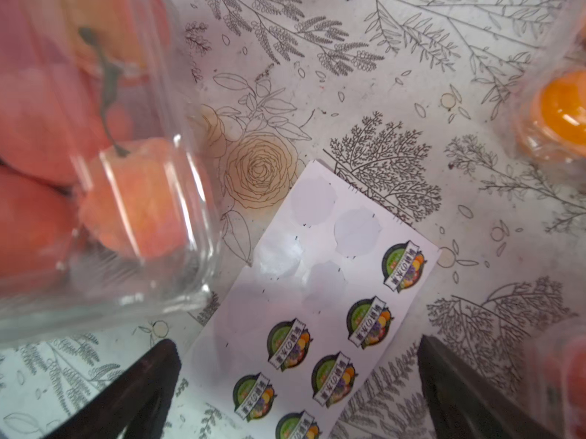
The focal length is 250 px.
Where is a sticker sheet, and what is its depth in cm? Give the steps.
Location: (290, 346)
Opposite edges: (242, 271), (379, 358)
Size in the image = √((379 − 242)² + (358 − 271)²) = 162 px
True size ≈ 7.6 cm
Depth = focal length × true size / size in the image = 250 × 7.6 / 162 = 11.7 cm
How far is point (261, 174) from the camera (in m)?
0.130
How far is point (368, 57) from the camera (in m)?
0.131
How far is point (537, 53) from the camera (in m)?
0.123
